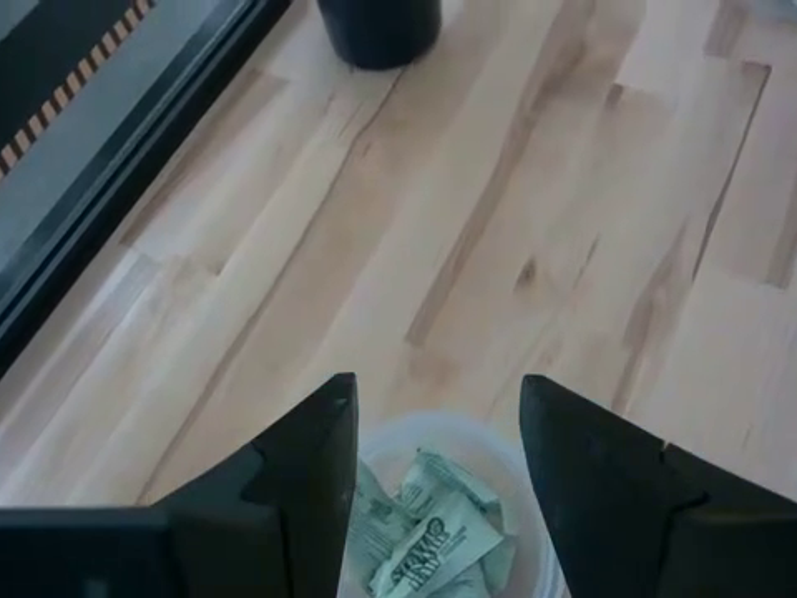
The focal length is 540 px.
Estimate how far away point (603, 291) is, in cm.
30.1
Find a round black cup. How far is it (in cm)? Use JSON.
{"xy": [381, 30], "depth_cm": 37.0}
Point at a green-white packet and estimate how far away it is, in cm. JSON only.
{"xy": [450, 540], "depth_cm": 23.2}
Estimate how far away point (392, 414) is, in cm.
29.4
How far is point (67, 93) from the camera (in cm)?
182.0
